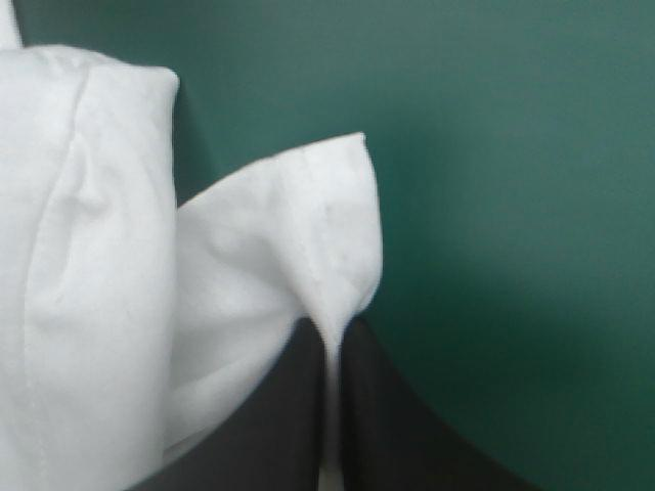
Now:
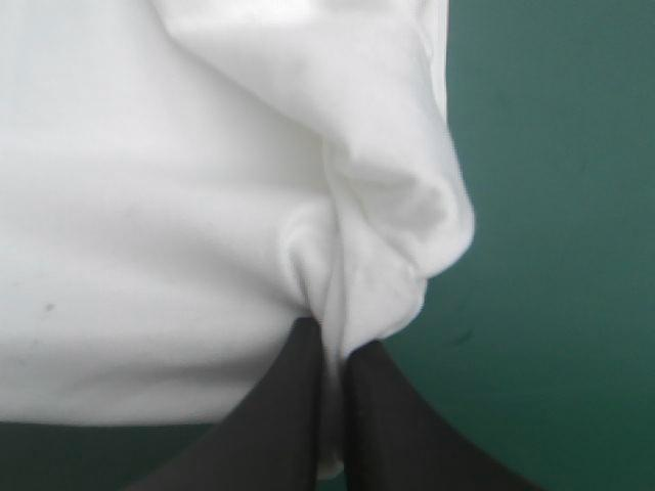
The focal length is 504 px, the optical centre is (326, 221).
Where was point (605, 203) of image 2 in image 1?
out of view
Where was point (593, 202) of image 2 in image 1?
out of view
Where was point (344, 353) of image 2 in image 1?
on the gripper
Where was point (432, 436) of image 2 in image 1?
on the gripper
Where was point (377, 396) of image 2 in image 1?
on the gripper
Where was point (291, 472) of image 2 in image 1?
on the gripper
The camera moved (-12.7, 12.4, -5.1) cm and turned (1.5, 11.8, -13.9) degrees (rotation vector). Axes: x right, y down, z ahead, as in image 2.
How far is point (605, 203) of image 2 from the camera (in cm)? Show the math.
Match in image 1: out of view, so can't triangulate
Depth ~ 18.5 cm
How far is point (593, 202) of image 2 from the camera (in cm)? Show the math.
Match in image 1: out of view, so can't triangulate
Depth ~ 18.5 cm
